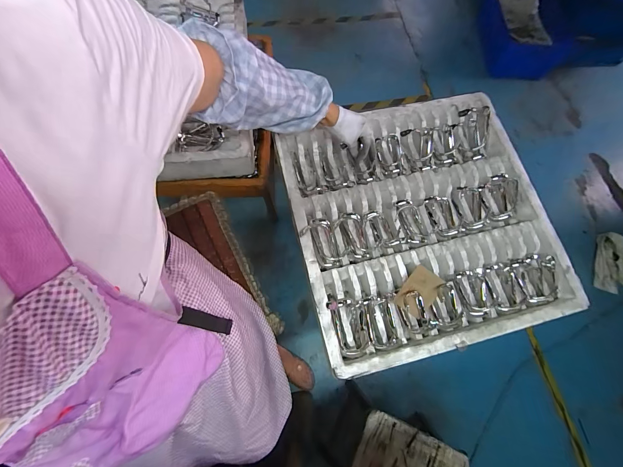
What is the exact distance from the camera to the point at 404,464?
0.746 m

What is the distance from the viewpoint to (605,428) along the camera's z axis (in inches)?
42.83

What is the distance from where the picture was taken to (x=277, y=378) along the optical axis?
0.611 meters

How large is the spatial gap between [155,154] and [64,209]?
84 mm

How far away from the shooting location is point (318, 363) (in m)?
1.192

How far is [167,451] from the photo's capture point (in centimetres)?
47.8

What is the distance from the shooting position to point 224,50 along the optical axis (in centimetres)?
36.3

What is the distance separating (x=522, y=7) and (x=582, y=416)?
232.9 cm

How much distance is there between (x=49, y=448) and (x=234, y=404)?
9.30 inches

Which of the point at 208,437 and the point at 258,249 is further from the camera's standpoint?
the point at 258,249

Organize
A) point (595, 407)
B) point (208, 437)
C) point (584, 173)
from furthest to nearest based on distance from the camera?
1. point (584, 173)
2. point (595, 407)
3. point (208, 437)

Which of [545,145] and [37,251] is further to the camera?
[545,145]

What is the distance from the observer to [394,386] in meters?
1.170

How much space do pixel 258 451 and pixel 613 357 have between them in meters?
1.511

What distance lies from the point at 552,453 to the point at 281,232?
1366 millimetres

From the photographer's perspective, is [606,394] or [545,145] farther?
[545,145]

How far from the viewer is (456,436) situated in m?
1.026

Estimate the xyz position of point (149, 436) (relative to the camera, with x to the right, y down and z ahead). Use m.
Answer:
(-0.214, 0.267, 0.380)

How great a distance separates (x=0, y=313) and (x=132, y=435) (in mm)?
289

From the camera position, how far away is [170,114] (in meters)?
0.252

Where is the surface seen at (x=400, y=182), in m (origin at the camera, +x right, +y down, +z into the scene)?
(0.201, -0.115, 0.650)

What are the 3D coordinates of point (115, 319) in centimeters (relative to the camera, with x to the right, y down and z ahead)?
(-15.8, 6.9, 23.2)

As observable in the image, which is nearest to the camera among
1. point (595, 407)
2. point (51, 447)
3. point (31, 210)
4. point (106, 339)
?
point (31, 210)
